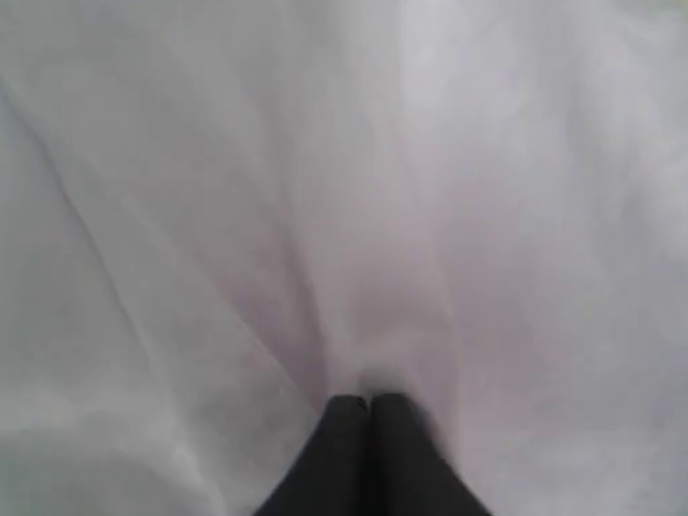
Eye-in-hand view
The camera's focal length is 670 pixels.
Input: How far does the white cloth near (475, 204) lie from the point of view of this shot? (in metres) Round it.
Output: 0.16 m
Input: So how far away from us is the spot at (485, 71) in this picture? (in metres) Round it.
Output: 0.17 m
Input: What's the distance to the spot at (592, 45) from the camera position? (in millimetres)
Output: 165 mm
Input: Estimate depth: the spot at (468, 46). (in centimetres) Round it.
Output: 17 cm
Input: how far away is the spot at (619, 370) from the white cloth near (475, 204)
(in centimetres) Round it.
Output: 5 cm
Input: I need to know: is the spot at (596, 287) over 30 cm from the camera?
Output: no
